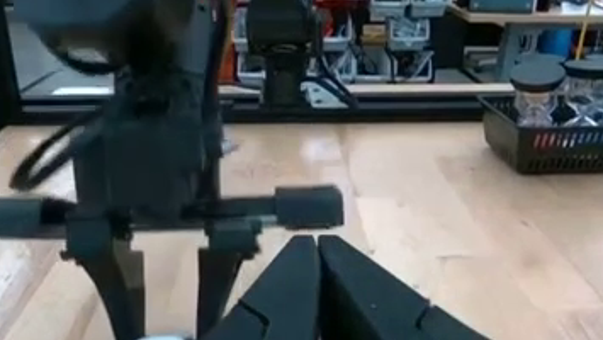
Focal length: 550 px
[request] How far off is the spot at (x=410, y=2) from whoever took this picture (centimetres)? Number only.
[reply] 217.1
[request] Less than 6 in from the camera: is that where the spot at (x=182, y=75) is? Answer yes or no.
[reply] No.
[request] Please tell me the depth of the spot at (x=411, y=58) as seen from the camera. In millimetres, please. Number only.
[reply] 2312
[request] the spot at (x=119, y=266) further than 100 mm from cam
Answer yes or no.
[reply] Yes.
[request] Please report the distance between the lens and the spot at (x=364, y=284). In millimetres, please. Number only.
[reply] 82
